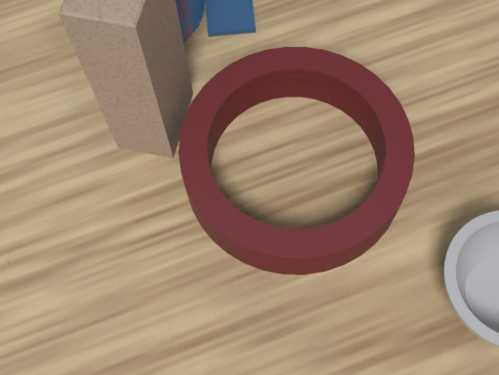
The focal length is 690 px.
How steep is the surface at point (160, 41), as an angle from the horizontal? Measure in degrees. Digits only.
90
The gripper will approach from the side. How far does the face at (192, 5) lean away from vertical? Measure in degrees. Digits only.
0
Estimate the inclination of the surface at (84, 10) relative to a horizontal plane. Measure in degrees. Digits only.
1
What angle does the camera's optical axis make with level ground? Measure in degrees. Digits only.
66
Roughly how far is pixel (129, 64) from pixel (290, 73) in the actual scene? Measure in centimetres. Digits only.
9
